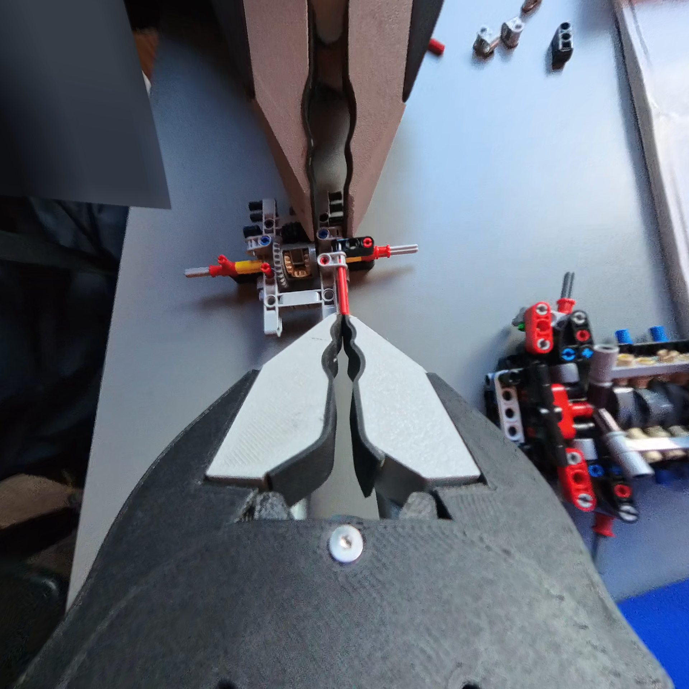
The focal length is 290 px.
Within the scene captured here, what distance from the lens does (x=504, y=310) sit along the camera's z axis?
0.529 ft

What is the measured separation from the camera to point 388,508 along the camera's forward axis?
0.14m

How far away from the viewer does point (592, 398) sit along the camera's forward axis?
4.87 inches

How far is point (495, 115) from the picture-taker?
0.606 ft

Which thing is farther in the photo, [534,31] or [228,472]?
[534,31]

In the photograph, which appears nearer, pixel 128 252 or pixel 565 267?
pixel 565 267

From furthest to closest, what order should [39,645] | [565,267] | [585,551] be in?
[39,645] → [565,267] → [585,551]

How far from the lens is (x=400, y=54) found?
0.388 ft

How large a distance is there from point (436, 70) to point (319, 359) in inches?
8.89

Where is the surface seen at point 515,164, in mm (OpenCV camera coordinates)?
(104, -110, 176)

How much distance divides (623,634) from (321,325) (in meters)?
0.11

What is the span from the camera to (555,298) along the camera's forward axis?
159 millimetres

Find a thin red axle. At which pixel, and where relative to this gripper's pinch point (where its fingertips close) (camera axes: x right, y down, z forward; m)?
(342, 290), offset (-0.001, -0.014, -0.003)

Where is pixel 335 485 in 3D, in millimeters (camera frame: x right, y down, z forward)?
(-5, 76, 155)

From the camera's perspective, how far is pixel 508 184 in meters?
0.17

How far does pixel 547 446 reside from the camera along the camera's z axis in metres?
0.12

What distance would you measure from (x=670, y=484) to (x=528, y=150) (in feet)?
0.63

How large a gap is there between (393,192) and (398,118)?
0.06 meters
